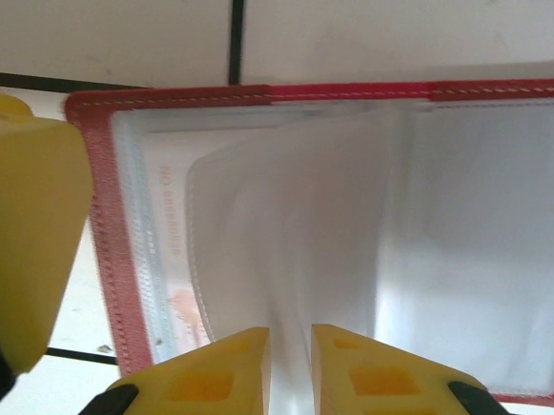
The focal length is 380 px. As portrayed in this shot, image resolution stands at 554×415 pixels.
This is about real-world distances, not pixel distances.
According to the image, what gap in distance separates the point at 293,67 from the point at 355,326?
8.1 cm

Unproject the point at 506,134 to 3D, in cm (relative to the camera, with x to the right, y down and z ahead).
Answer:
(6.2, -2.0, 9.9)

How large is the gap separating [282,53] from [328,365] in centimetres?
7.9

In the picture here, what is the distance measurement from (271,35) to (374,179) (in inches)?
1.89

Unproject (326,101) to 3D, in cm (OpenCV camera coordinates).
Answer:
(1.4, -2.9, 10.3)

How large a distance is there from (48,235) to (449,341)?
0.380 ft

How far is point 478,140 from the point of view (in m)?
0.100

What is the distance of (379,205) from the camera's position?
4.18 inches

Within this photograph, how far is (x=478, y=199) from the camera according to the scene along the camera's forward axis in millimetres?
103

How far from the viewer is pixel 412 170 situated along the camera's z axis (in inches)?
4.04

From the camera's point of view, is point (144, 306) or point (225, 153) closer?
point (225, 153)

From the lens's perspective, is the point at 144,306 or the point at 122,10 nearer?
the point at 122,10

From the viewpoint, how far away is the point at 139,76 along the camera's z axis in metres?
0.108

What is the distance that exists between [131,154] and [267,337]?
6.7 centimetres

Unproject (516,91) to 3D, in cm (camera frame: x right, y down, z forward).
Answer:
(6.3, -3.1, 9.8)

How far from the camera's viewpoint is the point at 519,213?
103 millimetres

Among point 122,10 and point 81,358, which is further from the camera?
point 81,358

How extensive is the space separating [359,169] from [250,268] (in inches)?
1.76

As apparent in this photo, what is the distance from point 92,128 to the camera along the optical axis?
111 mm

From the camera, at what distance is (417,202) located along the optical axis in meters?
0.105

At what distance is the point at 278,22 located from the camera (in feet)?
0.327
